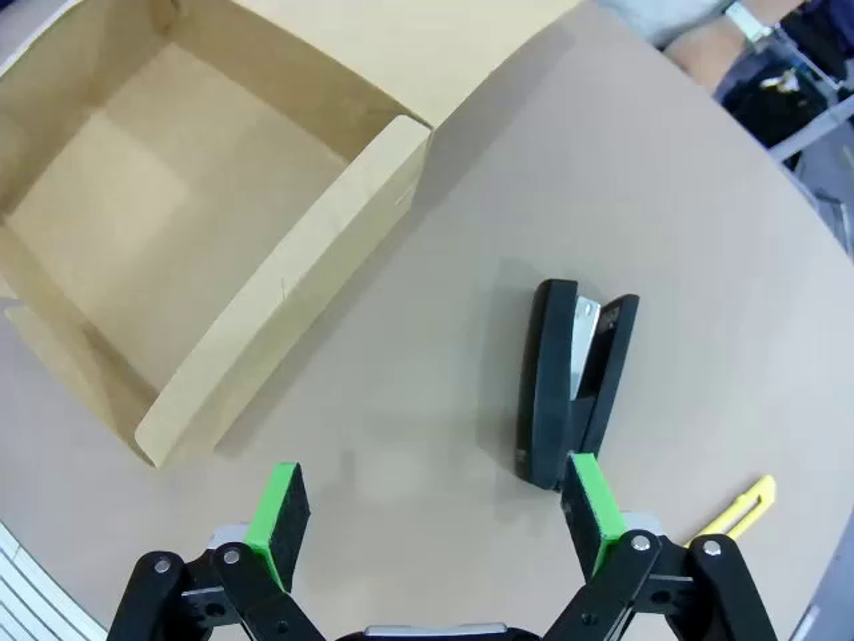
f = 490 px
What does the small black stapler at x=574, y=381 measure across?
[A] 2.8 cm [B] 5.3 cm [C] 10.0 cm
[B]
What's the range from the camera to the slim yellow stick at x=741, y=508?
[A] 61.2 cm [B] 27.8 cm [C] 134.5 cm [D] 295.6 cm
[B]
Please report the distance between the lens and the small black stapler at x=574, y=381.
[A] 95.5 cm [B] 49.4 cm [C] 25.5 cm
[C]
